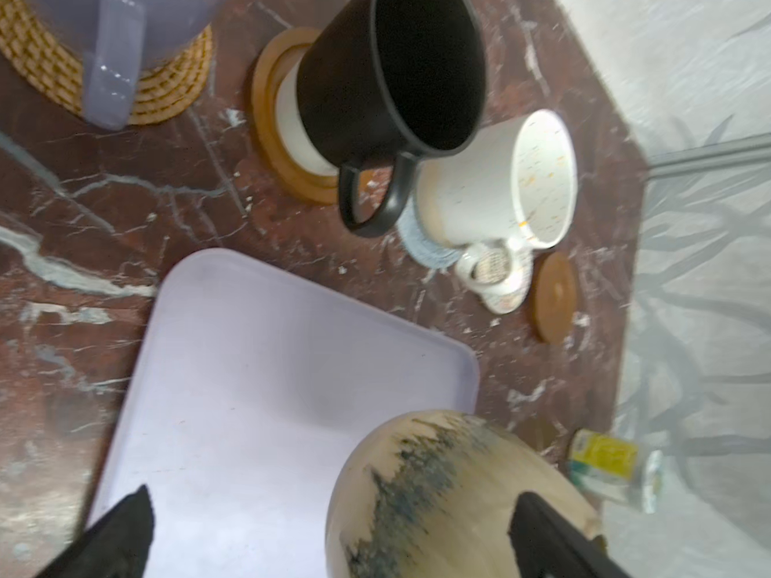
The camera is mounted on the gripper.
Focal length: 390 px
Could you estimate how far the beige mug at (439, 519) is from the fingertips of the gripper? Distance is 5.4 cm.
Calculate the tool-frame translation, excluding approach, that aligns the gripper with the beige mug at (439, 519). Move the gripper 3.7 cm right and 3.2 cm down.
